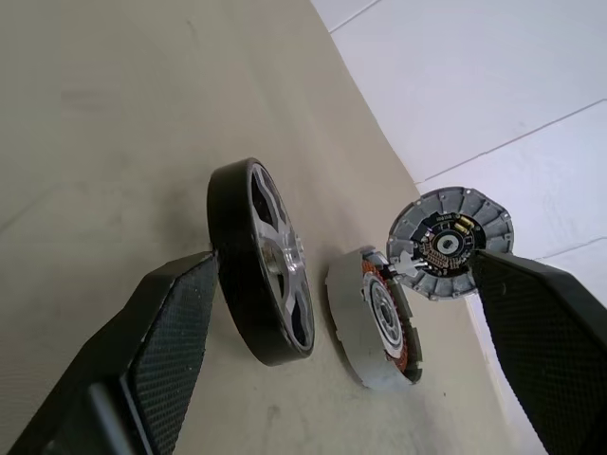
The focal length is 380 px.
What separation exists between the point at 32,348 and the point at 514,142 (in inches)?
32.10

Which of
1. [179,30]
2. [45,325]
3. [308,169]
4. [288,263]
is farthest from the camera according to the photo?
[308,169]

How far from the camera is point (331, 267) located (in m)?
0.238

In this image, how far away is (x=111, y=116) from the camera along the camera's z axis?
125 mm

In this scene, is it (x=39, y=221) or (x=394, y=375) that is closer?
(x=39, y=221)

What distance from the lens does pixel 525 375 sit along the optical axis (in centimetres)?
7.6

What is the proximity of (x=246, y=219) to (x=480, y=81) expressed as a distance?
673 mm

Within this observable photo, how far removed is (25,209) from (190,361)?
2.23 inches

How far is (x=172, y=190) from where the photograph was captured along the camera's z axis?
0.138 metres

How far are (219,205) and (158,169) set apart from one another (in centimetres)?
3.5

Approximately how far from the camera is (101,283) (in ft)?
0.326

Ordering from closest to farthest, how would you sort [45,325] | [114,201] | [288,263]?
[45,325] < [114,201] < [288,263]

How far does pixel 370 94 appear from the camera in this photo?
0.671m

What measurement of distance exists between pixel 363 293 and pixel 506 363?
0.438 feet

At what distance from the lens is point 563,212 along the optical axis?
0.820 metres

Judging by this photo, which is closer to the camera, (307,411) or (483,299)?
(483,299)

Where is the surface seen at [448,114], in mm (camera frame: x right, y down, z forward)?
(264, -216, 687)

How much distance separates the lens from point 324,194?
0.285 metres

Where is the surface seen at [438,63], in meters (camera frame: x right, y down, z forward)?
(0.225, -0.285, 0.627)

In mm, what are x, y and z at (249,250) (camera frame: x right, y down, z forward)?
(-17, 6, 111)

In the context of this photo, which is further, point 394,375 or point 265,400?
point 394,375

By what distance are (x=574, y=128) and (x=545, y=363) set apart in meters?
0.811

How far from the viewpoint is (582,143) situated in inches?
28.19
